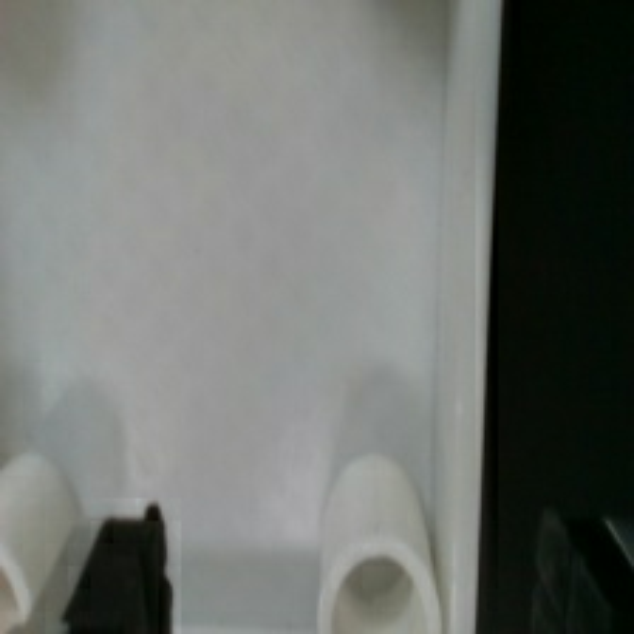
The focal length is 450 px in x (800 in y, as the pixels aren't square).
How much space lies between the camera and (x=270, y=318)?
0.14 m

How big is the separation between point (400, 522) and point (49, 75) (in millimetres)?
128

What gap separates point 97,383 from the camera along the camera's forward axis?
0.15m

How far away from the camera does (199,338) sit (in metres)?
0.14

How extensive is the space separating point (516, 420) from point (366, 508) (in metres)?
0.06

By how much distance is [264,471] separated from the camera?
150 millimetres

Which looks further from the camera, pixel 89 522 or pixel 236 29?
pixel 89 522

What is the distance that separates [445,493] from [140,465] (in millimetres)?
100

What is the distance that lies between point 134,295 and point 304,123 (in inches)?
2.47

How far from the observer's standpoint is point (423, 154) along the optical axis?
0.438ft

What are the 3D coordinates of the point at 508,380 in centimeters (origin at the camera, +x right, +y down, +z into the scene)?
(6.0, 1.2, 14.4)

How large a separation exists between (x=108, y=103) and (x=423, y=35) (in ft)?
0.31

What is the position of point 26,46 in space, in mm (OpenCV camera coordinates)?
(-89, -45, 135)

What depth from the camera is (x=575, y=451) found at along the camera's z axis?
146 millimetres

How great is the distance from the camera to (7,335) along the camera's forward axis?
0.15m

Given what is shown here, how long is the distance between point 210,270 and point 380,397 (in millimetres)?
59

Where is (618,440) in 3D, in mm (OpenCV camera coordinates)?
(95, 23, 144)

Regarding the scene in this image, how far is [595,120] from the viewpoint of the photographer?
13.0 centimetres

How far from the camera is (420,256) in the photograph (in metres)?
0.14

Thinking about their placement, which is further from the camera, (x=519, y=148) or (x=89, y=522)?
(x=89, y=522)
